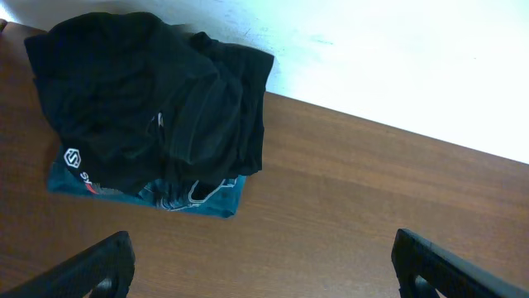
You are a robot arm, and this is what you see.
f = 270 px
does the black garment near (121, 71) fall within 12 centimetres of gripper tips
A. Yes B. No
B.
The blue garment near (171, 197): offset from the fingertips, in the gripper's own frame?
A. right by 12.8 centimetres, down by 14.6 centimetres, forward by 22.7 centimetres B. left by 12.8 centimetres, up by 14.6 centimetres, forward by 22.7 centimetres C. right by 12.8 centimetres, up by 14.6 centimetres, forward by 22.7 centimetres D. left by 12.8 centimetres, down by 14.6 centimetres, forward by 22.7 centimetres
D.
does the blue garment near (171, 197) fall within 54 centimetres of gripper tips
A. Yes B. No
A.
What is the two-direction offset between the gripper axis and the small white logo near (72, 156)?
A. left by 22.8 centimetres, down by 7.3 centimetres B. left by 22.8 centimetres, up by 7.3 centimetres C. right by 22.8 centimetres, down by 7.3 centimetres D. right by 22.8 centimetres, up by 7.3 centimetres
A.
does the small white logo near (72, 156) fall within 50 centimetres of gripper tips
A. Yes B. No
A.
